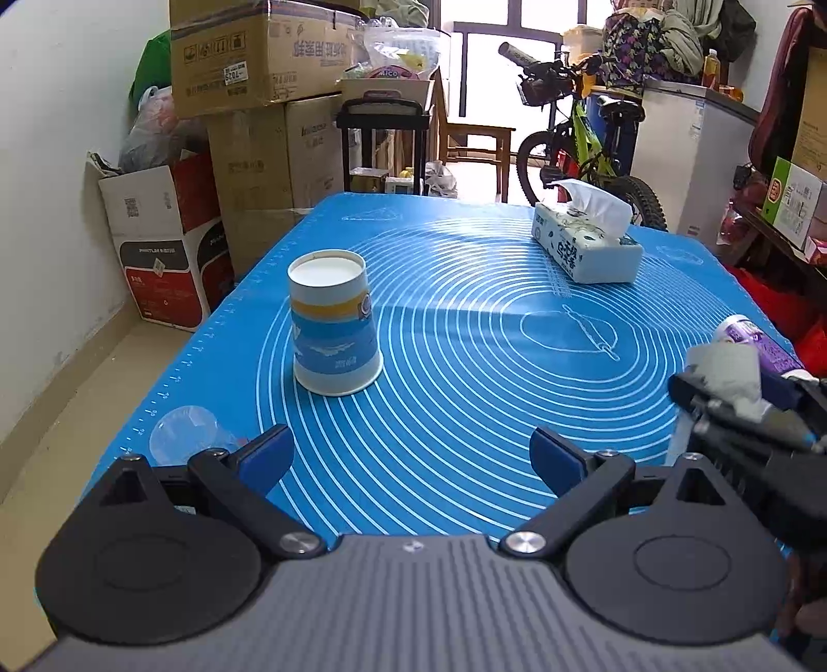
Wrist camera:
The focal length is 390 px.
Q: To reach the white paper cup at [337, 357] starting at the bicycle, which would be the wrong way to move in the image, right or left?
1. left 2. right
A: 2
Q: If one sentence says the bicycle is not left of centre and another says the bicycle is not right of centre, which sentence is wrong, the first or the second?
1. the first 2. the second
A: 2
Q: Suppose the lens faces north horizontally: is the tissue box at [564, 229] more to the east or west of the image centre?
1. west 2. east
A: 2
